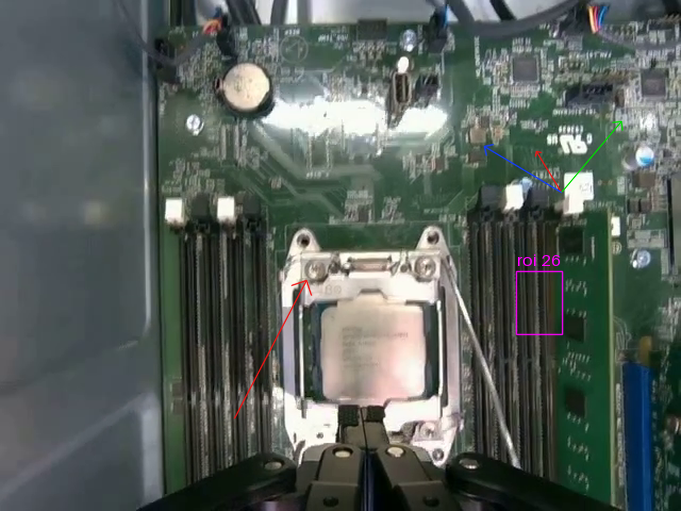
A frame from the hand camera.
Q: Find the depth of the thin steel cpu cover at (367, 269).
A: Approx. 17.7cm
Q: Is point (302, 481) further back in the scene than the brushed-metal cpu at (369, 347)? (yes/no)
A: No
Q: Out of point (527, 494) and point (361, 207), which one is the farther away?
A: Point (361, 207)
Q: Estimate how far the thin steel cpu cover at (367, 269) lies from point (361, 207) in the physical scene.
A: Approx. 2.8cm
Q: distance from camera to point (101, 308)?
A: Approx. 14.1cm
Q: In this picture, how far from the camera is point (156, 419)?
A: Approx. 17.9cm
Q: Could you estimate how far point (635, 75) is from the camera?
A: Approx. 18.7cm
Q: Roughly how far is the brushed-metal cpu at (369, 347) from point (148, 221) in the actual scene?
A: Approx. 10.6cm
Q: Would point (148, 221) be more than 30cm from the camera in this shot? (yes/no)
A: No
